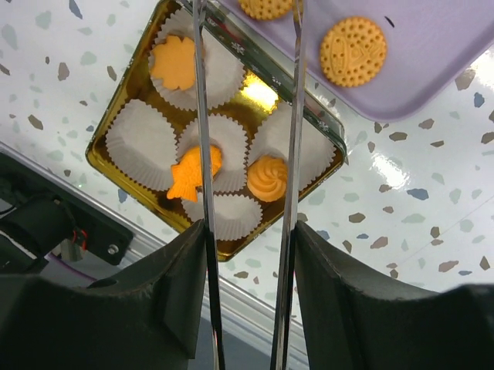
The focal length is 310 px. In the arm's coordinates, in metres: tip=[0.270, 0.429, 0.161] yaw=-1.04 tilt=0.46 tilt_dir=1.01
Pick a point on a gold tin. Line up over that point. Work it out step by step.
Gold tin: at (256, 100)
Where the gripper would land: (285, 143)
Error right in the image ≈ -0.023 m
Error up in the image ≈ 0.036 m
Image right, in the arm's axes = (cos(yaw), sin(yaw)) = (cos(-1.04), sin(-1.04)) = (0.506, -0.862)
Image up, in the arm's axes = (-sin(yaw), cos(yaw)) = (0.862, 0.506)
Move = error right × image right + error up × image up = -0.023 × (0.506, -0.862) + 0.036 × (0.862, 0.506) = (0.019, 0.038) m
New position = tip + move = (0.270, 0.429) + (0.019, 0.038) = (0.289, 0.467) m
Distance to move = √(0.019² + 0.038²) = 0.042 m
Lined up before the move (within 0.02 m)? 0.042 ≥ 0.02, so no
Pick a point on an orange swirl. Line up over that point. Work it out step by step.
Orange swirl: at (268, 173)
Where the gripper would land: (285, 143)
Error right in the image ≈ -0.012 m
Error up in the image ≈ -0.025 m
Image right, in the arm's axes = (cos(yaw), sin(yaw)) = (cos(-1.04), sin(-1.04)) = (0.506, -0.862)
Image up, in the arm's axes = (-sin(yaw), cos(yaw)) = (0.862, 0.506)
Move = error right × image right + error up × image up = -0.012 × (0.506, -0.862) + (-0.025) × (0.862, 0.506) = (-0.028, -0.002) m
New position = tip + move = (0.270, 0.429) + (-0.028, -0.002) = (0.242, 0.427) m
Distance to move = √((-0.028)² + (-0.002)²) = 0.028 m
Lined up before the move (within 0.02 m)? 0.028 ≥ 0.02, so no
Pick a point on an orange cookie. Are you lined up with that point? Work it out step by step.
Orange cookie: at (353, 48)
Where the gripper would land: (285, 143)
Error right in the image ≈ 0.048 m
Error up in the image ≈ 0.075 m
Image right, in the arm's axes = (cos(yaw), sin(yaw)) = (cos(-1.04), sin(-1.04)) = (0.506, -0.862)
Image up, in the arm's axes = (-sin(yaw), cos(yaw)) = (0.862, 0.506)
Move = error right × image right + error up × image up = 0.048 × (0.506, -0.862) + 0.075 × (0.862, 0.506) = (0.089, -0.003) m
New position = tip + move = (0.270, 0.429) + (0.089, -0.003) = (0.359, 0.426) m
Distance to move = √(0.089² + (-0.003)²) = 0.089 m
Lined up (within 0.02 m)? 0.089 ≥ 0.02, so no
